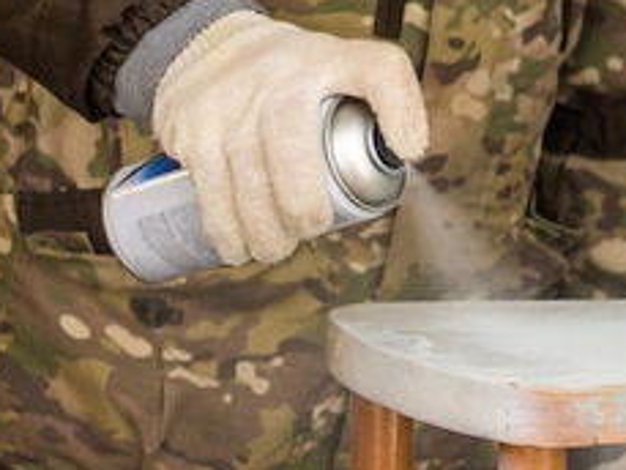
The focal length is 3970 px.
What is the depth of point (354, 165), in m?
2.303
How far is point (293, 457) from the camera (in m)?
2.849
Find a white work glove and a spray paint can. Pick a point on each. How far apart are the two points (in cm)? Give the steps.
White work glove: at (274, 124), depth ≈ 228.5 cm
Spray paint can: at (176, 206), depth ≈ 236.8 cm
Gap in the image plane ≈ 7.7 cm
Depth gap = 236.8 - 228.5 = 8.3 cm
Distance = √(gap in the image plane² + depth gap²) = √(7.7² + 8.3²) = 11.3 cm
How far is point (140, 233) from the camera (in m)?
2.391
